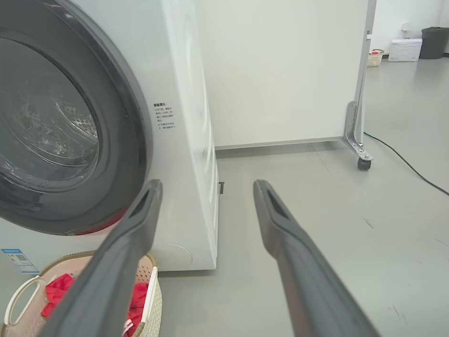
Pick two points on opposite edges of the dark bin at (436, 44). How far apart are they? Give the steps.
Real size ≈ 27.9 cm
Opposite edges: (435, 58), (438, 26)
Apparent size = sqrt((438 - 435)^2 + (58 - 26)^2) = 32 px
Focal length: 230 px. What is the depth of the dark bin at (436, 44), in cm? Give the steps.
Distance = focal length * real size / apparent size = 230 * 27.9 / 32 = 200.5 cm
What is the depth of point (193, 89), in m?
0.457
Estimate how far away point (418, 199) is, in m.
0.729
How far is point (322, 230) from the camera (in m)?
0.687
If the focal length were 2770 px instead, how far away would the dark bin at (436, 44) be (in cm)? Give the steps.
Distance = focal length * real size / apparent size = 2770 * 27.9 / 32 = 2415.1 cm
